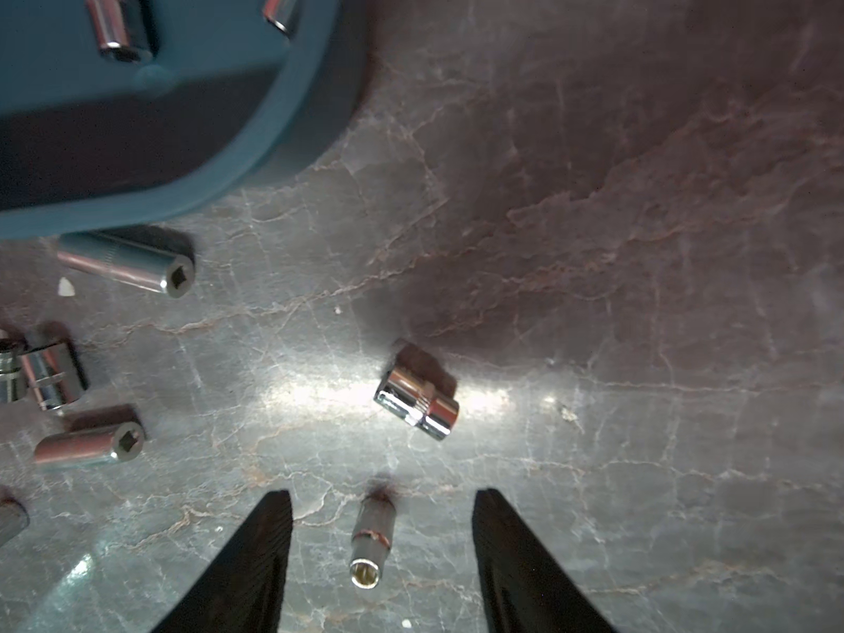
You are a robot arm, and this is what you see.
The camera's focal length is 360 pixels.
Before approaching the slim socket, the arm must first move 0 cm left and 5 cm down.
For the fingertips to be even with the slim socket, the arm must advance 2 cm.
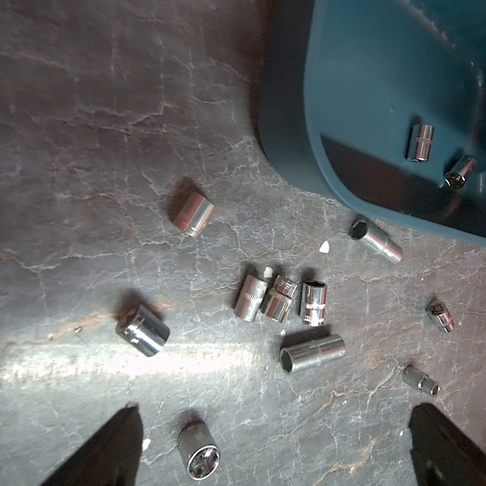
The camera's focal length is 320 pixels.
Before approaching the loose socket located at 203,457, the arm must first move 4 cm left and 9 cm down.
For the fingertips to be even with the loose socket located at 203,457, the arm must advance 4 cm.
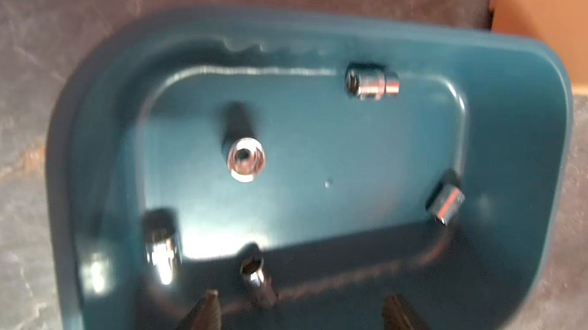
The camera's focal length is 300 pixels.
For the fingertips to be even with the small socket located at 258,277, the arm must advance 6 cm.
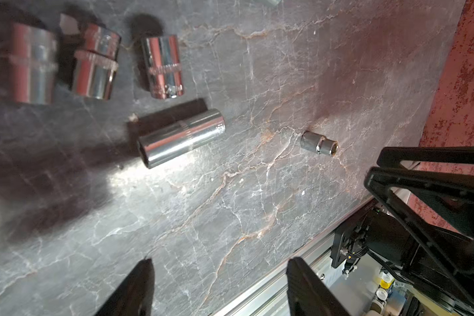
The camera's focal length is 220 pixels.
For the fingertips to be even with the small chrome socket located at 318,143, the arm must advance 12 cm.
